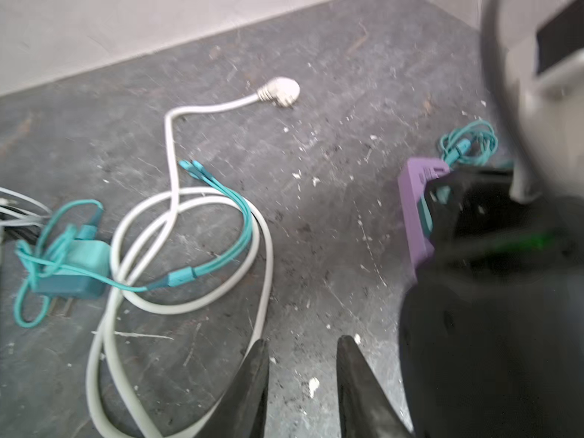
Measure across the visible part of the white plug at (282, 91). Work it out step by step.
Actual size ~ 4.8 cm
Opposite edges: (264, 86), (298, 96)
Size in pixels = sqrt((298 - 264)**2 + (96 - 86)**2) = 35 px
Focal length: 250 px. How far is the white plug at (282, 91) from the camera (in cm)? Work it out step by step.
Depth = focal length * actual size / size in pixels = 250 * 4.8 / 35 = 34.3 cm
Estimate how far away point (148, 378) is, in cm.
20.5
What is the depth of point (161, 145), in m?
0.323
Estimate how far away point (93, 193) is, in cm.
28.4
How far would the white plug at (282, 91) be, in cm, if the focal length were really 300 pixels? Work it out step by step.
Depth = focal length * actual size / size in pixels = 300 * 4.8 / 35 = 41.1 cm
